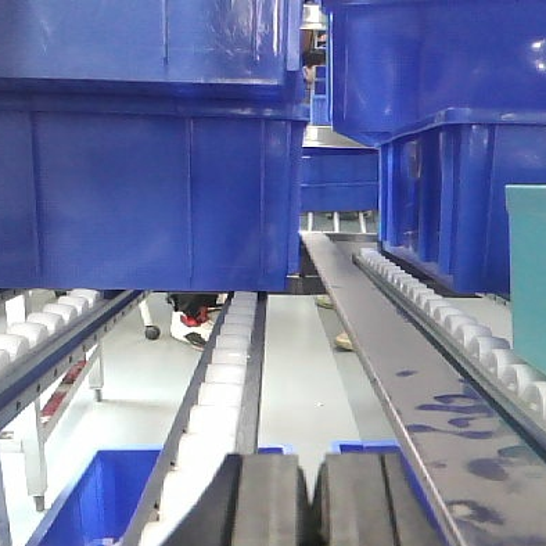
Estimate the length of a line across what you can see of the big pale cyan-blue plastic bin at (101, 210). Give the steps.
True size: about 17.2 cm
Endpoints: (100, 287), (104, 96)
Size in pixels = sqrt((104 - 100)^2 + (287 - 96)^2) = 191 px
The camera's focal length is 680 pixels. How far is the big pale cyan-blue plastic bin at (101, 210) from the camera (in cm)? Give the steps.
Depth = focal length * true size / size in pixels = 680 * 17.2 / 191 = 61.2 cm
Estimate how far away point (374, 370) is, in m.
0.41
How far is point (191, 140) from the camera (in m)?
0.60
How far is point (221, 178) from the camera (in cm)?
61.7
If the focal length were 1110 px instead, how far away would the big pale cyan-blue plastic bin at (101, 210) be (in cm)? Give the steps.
Depth = focal length * true size / size in pixels = 1110 * 17.2 / 191 = 100.0 cm
